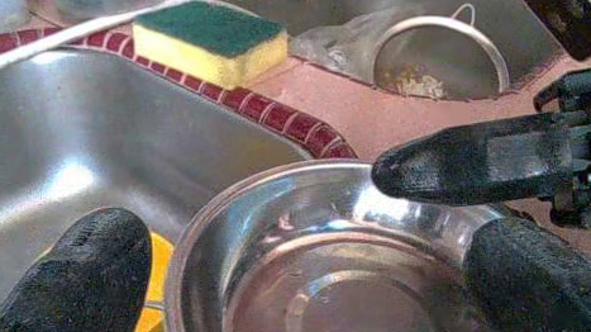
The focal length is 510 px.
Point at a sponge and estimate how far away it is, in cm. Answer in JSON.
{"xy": [224, 46], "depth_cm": 34.9}
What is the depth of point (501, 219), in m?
0.097
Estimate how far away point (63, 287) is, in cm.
7.3
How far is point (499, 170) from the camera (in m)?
0.193
